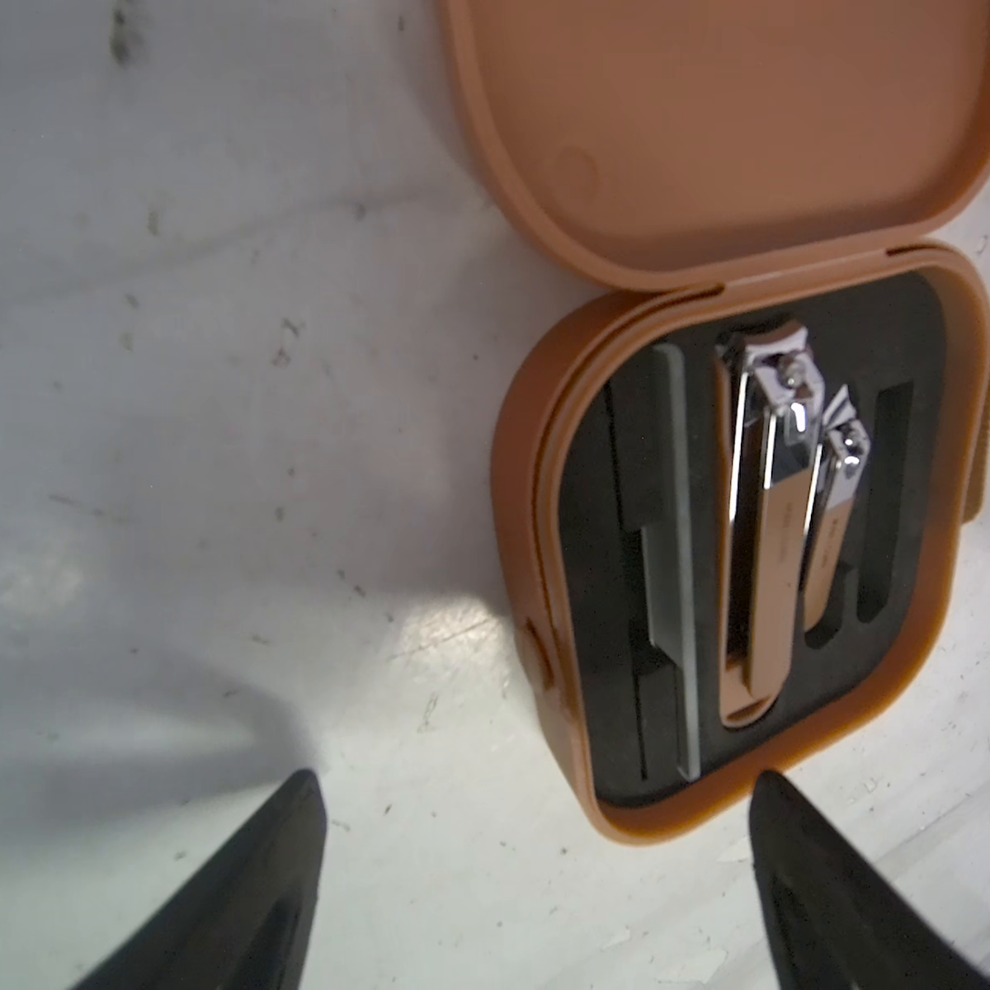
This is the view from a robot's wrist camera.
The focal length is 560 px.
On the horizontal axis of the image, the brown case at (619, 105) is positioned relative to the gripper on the right.
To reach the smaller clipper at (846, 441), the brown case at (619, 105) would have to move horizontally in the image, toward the right.
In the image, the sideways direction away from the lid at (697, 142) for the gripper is left.
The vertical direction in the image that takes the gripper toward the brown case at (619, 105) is up.
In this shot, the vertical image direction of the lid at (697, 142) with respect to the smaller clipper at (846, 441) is up.
